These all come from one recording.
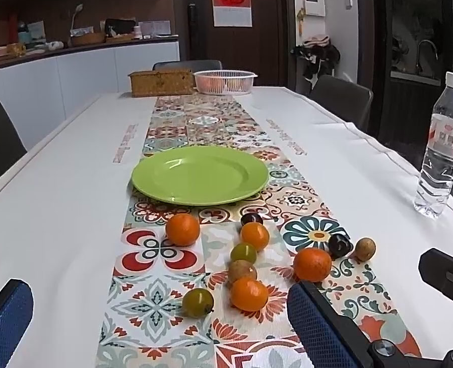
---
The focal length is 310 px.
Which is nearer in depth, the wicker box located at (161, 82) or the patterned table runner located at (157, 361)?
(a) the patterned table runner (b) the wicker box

a

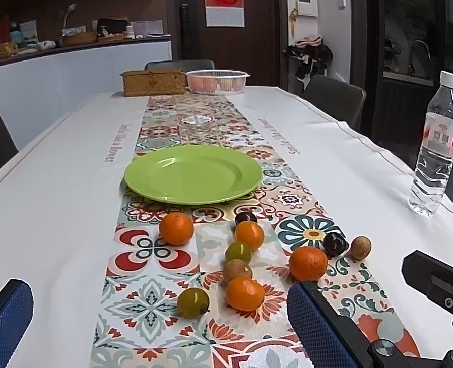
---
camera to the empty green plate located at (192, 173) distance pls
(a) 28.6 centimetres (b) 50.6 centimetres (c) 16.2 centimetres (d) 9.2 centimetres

b

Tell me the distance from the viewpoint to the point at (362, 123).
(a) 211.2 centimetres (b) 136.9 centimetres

a

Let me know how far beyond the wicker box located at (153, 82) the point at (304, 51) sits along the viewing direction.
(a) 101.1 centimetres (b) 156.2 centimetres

a

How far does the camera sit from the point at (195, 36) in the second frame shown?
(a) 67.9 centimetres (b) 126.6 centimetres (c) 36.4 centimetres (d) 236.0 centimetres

d

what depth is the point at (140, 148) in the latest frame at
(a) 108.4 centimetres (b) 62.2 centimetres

b

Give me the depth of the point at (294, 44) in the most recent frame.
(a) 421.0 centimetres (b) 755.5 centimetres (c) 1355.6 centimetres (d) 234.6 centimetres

d

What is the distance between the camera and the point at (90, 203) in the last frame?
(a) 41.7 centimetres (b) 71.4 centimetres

a

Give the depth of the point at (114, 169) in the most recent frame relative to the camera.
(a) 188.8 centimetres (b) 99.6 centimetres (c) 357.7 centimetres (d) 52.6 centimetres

d

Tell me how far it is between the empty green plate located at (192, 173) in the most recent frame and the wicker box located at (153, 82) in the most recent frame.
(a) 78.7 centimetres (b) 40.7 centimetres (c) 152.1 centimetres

a

